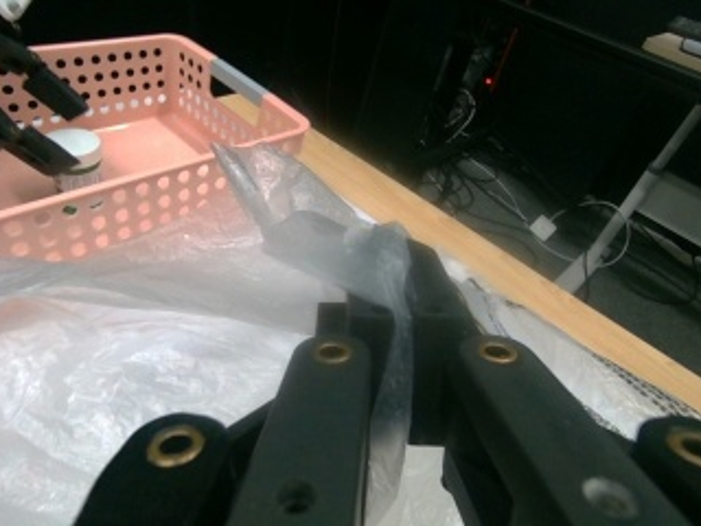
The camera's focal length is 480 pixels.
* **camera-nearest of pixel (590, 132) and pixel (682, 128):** pixel (682, 128)
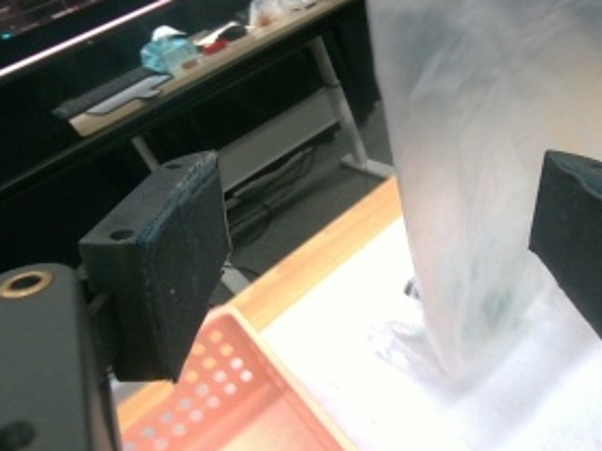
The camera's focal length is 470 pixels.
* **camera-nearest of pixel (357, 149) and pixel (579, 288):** pixel (579, 288)
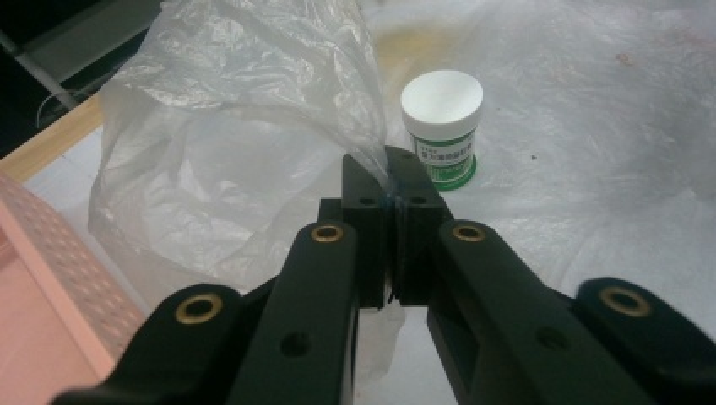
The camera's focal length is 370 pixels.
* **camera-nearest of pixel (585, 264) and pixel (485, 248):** pixel (485, 248)
